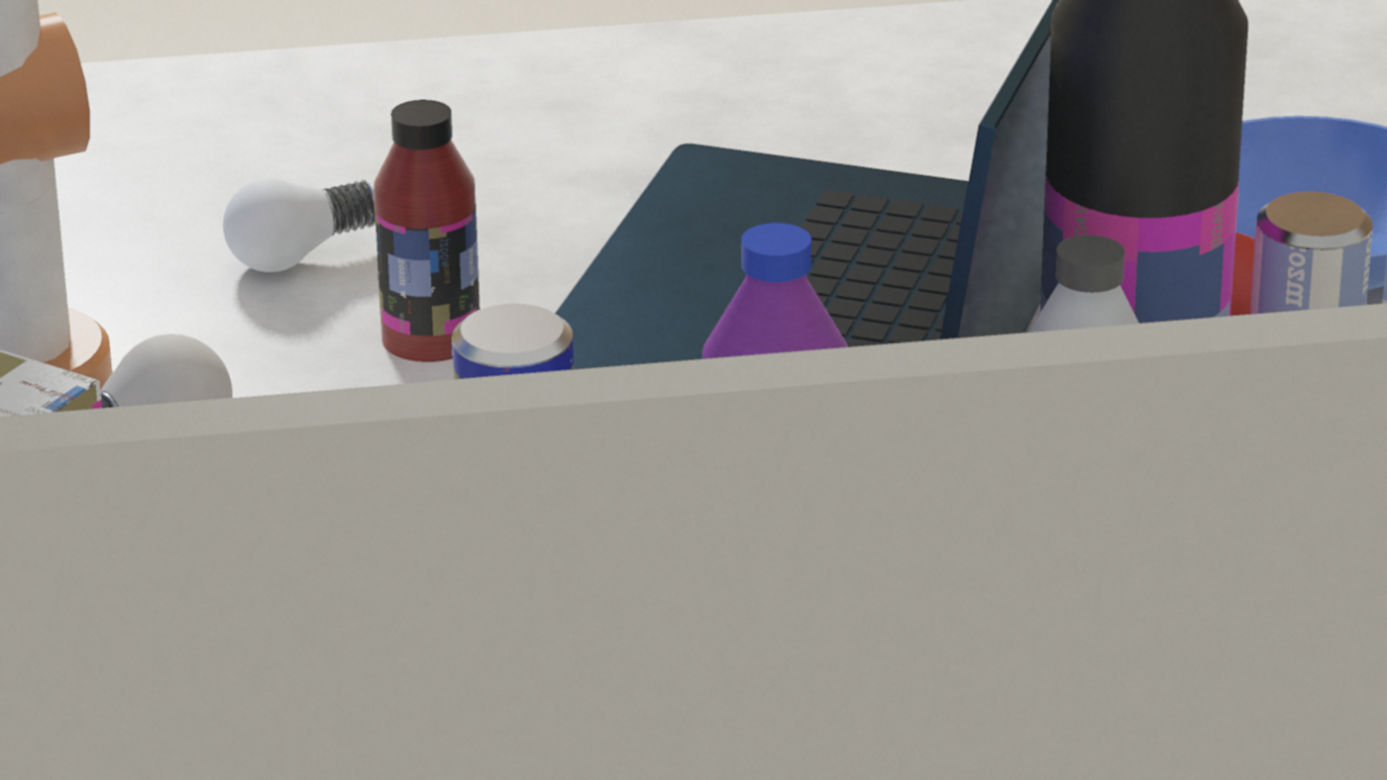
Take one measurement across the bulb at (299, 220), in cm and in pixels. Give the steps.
Actual size ~ 3.9 cm
Opposite edges: (299, 185), (299, 261)
Size in pixels = 261 - 185 = 76 px
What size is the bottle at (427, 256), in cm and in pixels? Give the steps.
Actual size ~ 13.3 cm
Opposite edges: (420, 99), (432, 361)
Size in pixels = sqrt((432 - 420)**2 + (361 - 99)**2) = 262 px
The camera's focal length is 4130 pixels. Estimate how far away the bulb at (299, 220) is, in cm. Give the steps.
Depth = focal length * actual size / size in pixels = 4130 * 3.9 / 76 = 211.9 cm
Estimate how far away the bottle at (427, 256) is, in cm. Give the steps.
Depth = focal length * actual size / size in pixels = 4130 * 13.3 / 262 = 209.7 cm
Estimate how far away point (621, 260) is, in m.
2.124
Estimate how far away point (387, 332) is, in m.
2.063
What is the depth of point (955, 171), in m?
2.237
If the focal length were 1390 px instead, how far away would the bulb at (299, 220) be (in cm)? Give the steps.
Depth = focal length * actual size / size in pixels = 1390 * 3.9 / 76 = 71.3 cm
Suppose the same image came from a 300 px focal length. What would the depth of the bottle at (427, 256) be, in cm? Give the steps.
Depth = focal length * actual size / size in pixels = 300 * 13.3 / 262 = 15.2 cm
